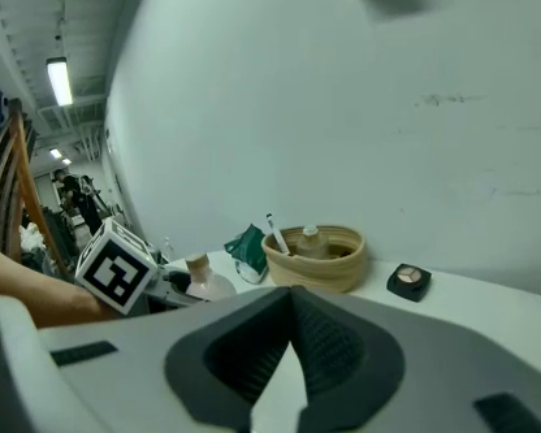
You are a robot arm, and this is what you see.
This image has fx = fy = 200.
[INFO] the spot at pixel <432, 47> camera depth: 0.169 m
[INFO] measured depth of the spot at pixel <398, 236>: 0.338 m
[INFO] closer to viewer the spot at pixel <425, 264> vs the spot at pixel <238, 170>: The spot at pixel <425, 264>
